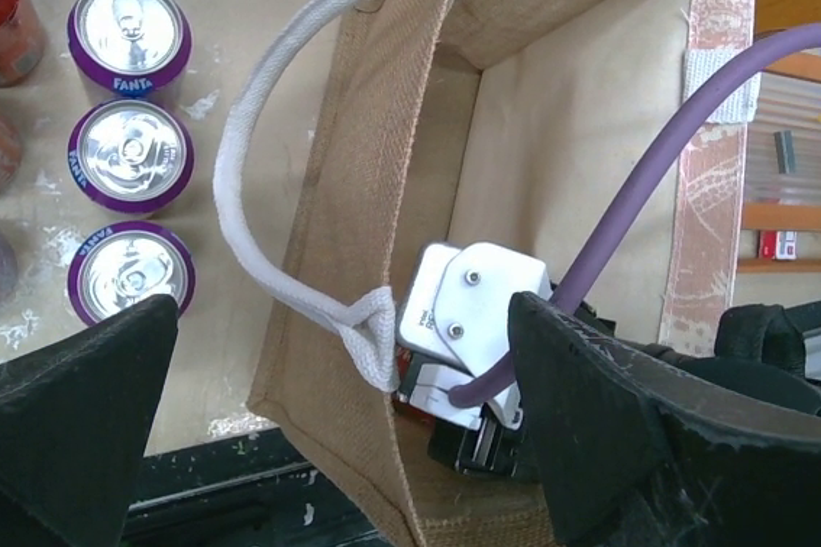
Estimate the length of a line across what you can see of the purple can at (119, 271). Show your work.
Real size ≈ 6.1 cm
Edges: (69, 278), (191, 262)
Size in pixels = √((191 − 69)² + (278 − 262)²) = 123 px
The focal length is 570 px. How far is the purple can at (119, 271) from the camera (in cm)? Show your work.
Depth = focal length × real size ÷ size in pixels = 570 × 6.1 ÷ 123 = 28.3 cm
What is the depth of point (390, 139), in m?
0.218
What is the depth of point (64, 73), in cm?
38.9
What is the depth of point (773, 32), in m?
0.321
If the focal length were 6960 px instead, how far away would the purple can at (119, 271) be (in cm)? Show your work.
Depth = focal length × real size ÷ size in pixels = 6960 × 6.1 ÷ 123 = 345.2 cm
